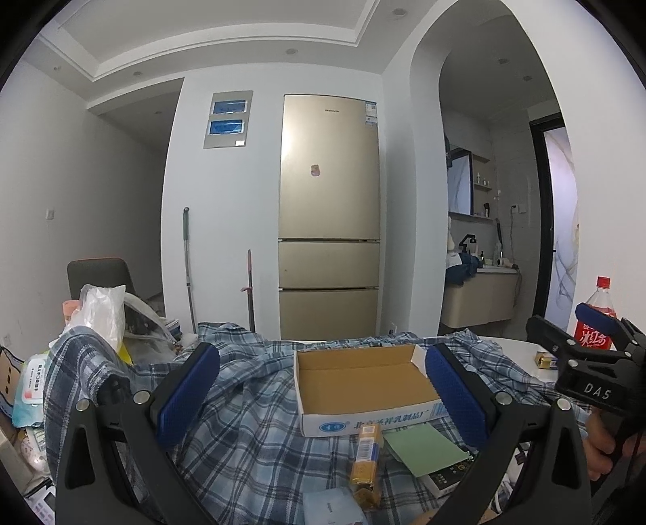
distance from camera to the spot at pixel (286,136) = 1.12 m.
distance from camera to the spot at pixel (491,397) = 0.06 m.
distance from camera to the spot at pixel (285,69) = 1.50 m.
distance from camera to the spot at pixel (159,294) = 3.39 m.
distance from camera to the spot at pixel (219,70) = 1.41 m.
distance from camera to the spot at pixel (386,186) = 1.76 m.
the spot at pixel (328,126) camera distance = 1.14 m.
